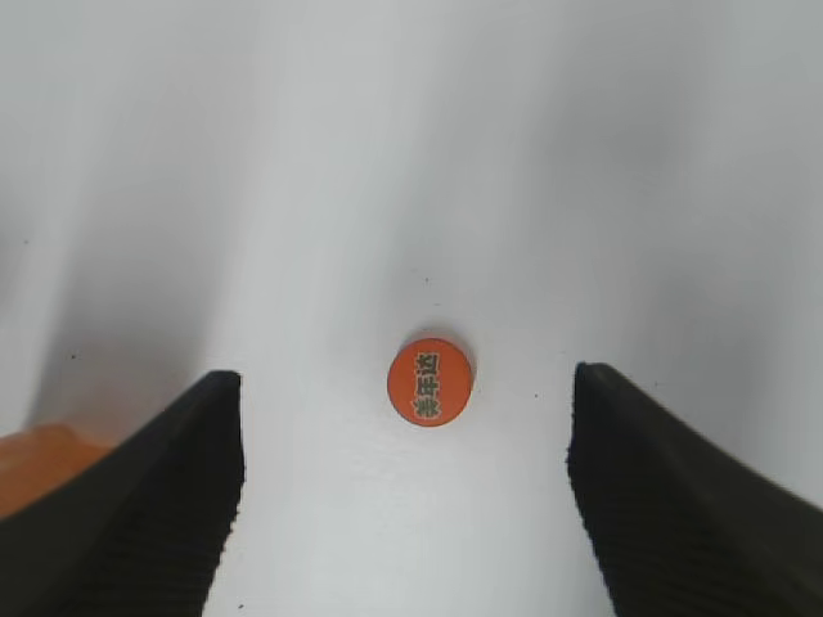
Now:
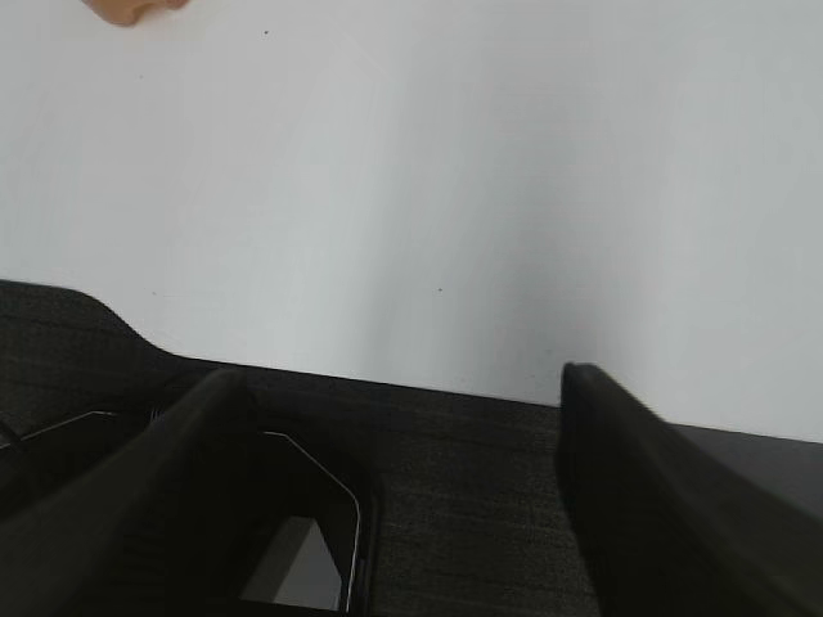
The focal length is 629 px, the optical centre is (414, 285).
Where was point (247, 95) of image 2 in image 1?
out of view
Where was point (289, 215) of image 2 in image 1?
out of view
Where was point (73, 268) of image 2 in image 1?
out of view
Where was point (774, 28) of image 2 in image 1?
out of view
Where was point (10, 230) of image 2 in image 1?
out of view
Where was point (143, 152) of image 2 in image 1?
out of view
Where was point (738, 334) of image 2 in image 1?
out of view
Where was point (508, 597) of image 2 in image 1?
out of view
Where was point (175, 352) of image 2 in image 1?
out of view
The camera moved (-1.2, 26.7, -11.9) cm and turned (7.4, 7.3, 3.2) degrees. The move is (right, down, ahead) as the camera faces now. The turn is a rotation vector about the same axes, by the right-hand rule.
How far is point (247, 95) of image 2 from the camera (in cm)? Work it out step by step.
Same point in image 1: out of view, so can't triangulate
Depth ≈ 31.5 cm
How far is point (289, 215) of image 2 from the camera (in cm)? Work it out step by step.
Same point in image 1: out of view, so can't triangulate
Depth ≈ 30.7 cm
